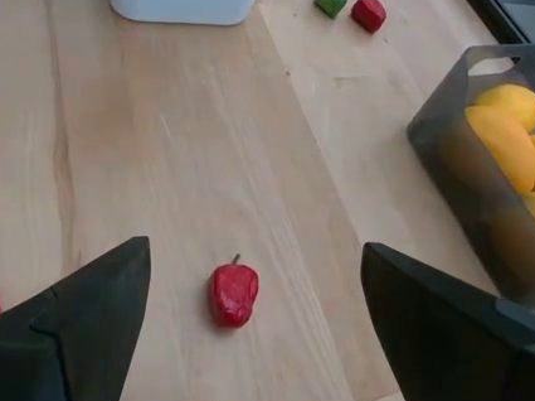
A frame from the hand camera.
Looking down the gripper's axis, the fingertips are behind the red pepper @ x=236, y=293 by 98 millimeters.
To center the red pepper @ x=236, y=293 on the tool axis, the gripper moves 3 millimeters to the left and 82 millimeters down.
